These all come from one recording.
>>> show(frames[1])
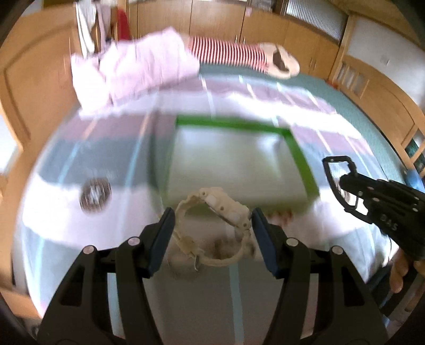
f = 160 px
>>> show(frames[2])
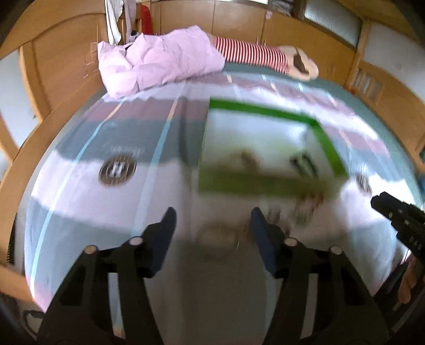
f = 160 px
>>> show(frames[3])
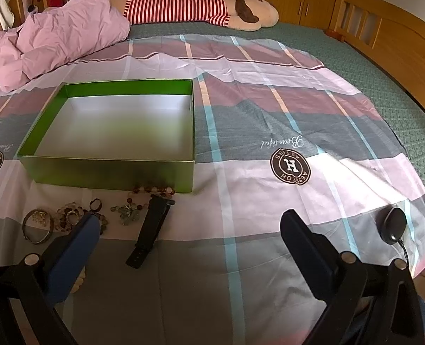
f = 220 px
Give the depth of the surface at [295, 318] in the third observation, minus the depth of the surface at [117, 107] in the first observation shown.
-25.1 centimeters
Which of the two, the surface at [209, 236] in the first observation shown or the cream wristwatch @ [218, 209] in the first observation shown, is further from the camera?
The surface at [209, 236] in the first observation shown
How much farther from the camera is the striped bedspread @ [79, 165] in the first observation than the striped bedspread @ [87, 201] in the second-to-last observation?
8.3 centimeters
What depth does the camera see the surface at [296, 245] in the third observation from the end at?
~7.0 centimeters
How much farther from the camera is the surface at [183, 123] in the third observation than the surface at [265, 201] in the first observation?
16.6 centimeters
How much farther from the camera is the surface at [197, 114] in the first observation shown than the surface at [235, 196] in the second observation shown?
21.2 centimeters
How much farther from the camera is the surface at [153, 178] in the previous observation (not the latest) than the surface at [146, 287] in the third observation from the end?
8.9 centimeters
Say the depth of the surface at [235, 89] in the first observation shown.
~62.7 centimeters
